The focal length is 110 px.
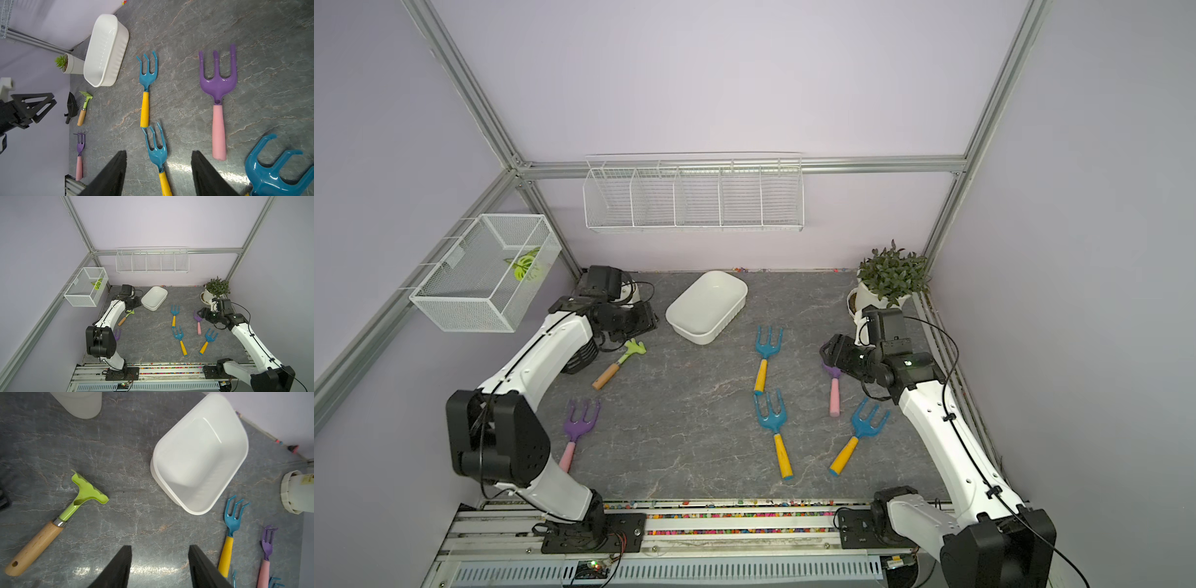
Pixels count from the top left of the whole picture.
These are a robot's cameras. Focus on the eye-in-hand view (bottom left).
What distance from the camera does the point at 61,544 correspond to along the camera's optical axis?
196mm

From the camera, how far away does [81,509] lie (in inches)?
8.15

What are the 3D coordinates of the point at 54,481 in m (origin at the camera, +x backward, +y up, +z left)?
(-0.194, 0.011, 0.183)

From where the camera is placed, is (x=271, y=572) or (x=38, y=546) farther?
(x=271, y=572)

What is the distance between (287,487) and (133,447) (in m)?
0.575

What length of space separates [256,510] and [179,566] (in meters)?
0.325

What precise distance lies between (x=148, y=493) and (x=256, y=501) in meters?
0.386

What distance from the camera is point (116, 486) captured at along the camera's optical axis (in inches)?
8.96

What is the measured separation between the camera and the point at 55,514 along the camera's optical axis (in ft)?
0.633

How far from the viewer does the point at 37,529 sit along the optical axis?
0.605 feet

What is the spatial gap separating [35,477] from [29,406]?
111mm

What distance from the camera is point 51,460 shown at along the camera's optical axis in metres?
0.193

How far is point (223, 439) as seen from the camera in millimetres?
316

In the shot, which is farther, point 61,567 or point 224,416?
point 224,416

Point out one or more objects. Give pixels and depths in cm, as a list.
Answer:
- white storage box (200,459): 30.4 cm
- rake (81,496): 20.0 cm

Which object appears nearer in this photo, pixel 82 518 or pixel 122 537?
pixel 82 518

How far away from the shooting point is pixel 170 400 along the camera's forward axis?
276 millimetres

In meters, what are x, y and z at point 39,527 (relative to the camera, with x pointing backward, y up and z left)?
(-0.186, -0.061, 0.200)
